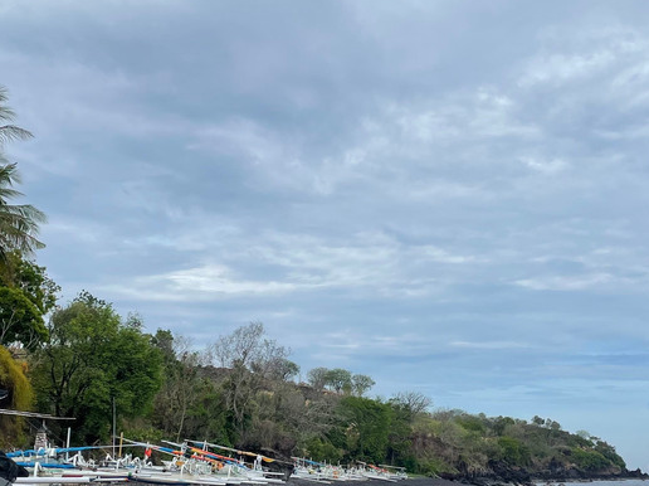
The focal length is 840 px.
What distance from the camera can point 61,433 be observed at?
1773 inches

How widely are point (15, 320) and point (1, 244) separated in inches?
390

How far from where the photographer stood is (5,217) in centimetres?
3278

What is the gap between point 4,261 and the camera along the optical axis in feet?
109

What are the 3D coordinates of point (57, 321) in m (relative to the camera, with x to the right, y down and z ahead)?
(-15.01, 4.44, 46.08)

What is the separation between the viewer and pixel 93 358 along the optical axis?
144 ft

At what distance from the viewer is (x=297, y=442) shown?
75966mm

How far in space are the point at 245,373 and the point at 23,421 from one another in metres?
30.6

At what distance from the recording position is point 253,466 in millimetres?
58150

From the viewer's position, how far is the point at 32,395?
38972mm

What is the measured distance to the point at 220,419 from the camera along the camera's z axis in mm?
66259

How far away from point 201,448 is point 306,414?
25.3m

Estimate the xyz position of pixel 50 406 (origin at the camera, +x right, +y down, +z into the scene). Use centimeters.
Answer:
(-1490, 889, 4448)

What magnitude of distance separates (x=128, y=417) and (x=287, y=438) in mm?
28508

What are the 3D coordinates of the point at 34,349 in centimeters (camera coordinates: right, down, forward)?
(-1576, 580, 4446)

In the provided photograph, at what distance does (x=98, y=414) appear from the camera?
45132 millimetres
